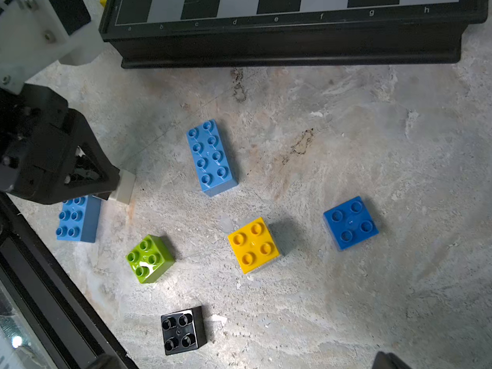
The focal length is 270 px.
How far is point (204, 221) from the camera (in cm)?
25.7
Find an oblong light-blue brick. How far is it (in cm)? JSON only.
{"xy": [77, 218], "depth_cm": 27.0}
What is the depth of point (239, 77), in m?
0.269
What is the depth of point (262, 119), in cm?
25.7
